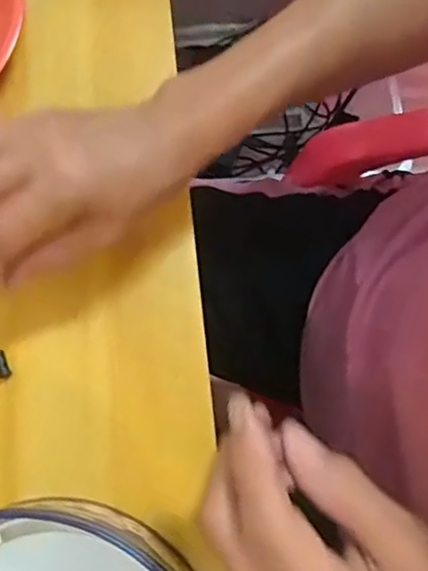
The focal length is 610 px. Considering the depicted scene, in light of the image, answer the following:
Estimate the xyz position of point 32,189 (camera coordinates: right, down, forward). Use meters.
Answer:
(-0.090, -0.048, 0.293)

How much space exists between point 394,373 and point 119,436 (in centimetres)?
15.4

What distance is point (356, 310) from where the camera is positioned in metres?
0.402

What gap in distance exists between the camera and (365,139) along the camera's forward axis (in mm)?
467

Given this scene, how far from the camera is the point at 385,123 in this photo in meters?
0.464

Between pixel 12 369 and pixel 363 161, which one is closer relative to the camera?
pixel 12 369

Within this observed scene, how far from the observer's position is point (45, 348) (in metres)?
0.370

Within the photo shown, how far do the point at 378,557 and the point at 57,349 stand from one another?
0.674ft

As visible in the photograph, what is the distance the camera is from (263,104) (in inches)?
13.74

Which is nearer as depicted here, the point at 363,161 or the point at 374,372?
the point at 374,372

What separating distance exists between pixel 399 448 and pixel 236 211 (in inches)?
9.64

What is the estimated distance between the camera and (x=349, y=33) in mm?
345

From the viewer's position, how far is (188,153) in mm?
324

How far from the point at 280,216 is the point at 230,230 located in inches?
1.65

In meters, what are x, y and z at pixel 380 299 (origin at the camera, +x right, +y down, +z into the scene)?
(0.095, 0.006, 0.374)

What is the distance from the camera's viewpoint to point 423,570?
255 mm

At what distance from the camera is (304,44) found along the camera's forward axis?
0.346 m

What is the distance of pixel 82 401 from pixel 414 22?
29.2cm

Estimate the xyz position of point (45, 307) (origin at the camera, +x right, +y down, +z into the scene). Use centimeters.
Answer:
(-10.5, 1.3, 37.4)

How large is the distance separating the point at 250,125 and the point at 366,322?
0.137 m
